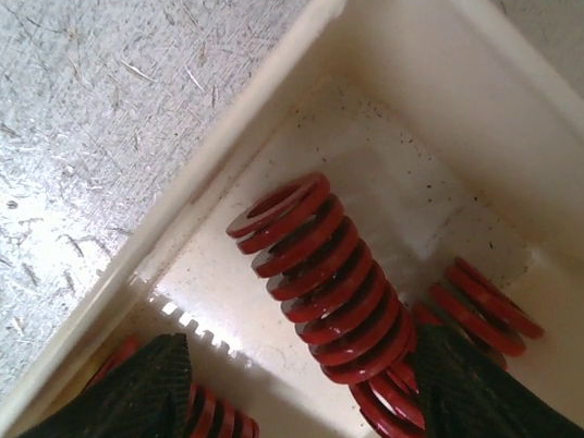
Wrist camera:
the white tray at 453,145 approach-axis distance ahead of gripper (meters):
0.03
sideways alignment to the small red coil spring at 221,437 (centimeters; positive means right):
-2
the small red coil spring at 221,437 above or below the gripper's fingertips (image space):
below
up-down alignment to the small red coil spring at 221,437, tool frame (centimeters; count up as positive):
-4
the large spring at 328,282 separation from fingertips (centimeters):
2
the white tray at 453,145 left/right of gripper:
right
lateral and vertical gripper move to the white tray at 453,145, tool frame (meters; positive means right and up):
0.04, 0.04
